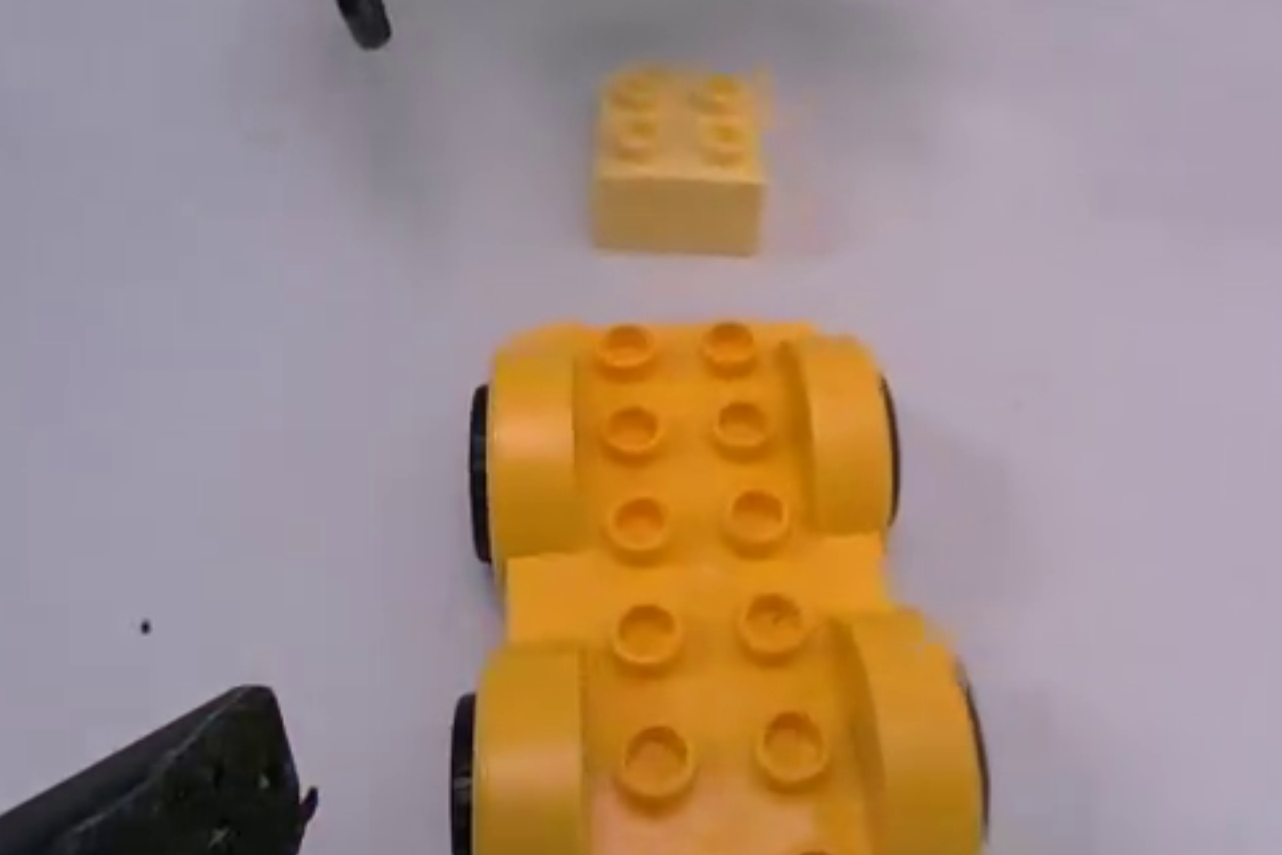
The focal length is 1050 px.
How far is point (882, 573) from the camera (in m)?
0.144
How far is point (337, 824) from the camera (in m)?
0.133
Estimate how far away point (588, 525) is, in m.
0.143
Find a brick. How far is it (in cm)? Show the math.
Location: (679, 161)
Edge pixels: (593, 156), (763, 168)
Size in the image = √((763 − 593)² + (168 − 156)²) = 170 px
Actual size ≈ 3.3 cm
Depth = focal length × actual size / size in the image = 1050 × 3.3 / 170 = 20.4 cm
